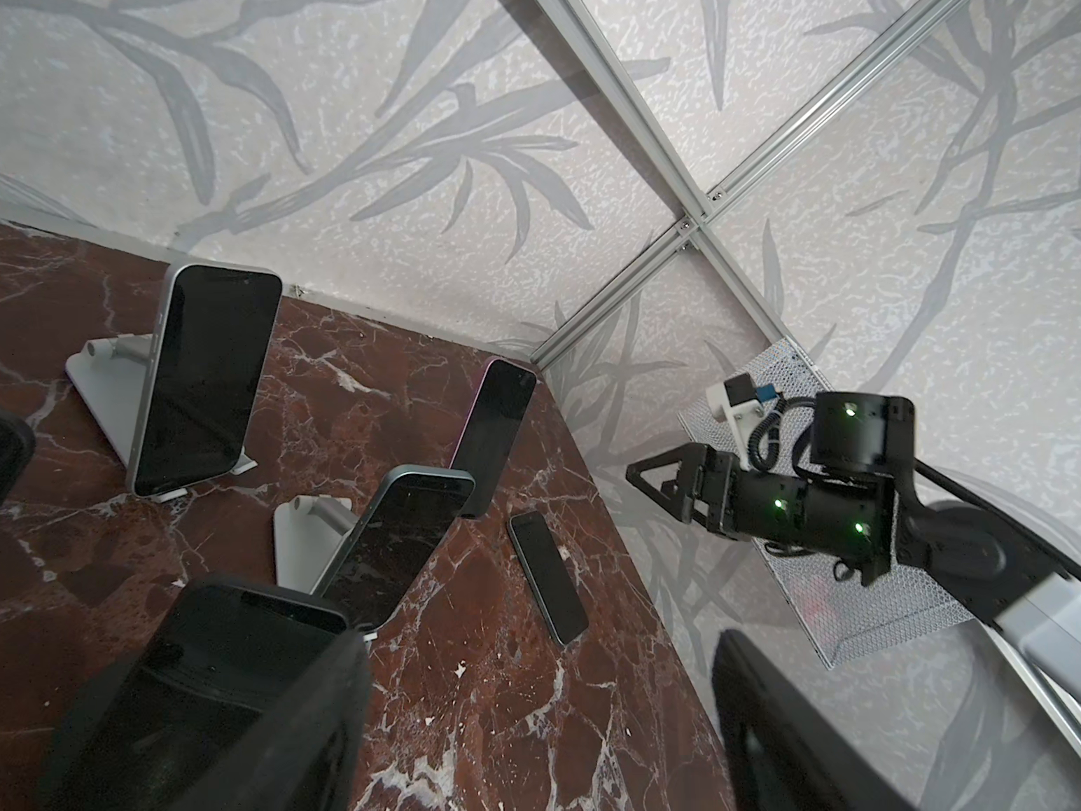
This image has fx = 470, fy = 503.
Prompt: dist the black phone @ (392, 541) to the dark phone @ (210, 354)?
[A] 386 mm
[B] 159 mm
[C] 248 mm
[D] 102 mm
Response: [B] 159 mm

Prompt: To pick up the dark phone @ (210, 354), how wide is it across?
[A] 64 mm
[B] 33 mm
Response: [A] 64 mm

Prompt: If you measured the dark phone @ (210, 354) with a tape, what would you get along its longest side?
[A] 144 mm
[B] 236 mm
Response: [A] 144 mm

Prompt: How far into the scene is the black phone @ (392, 541), counting from the camera?
[A] 632 mm
[B] 316 mm
Response: [B] 316 mm

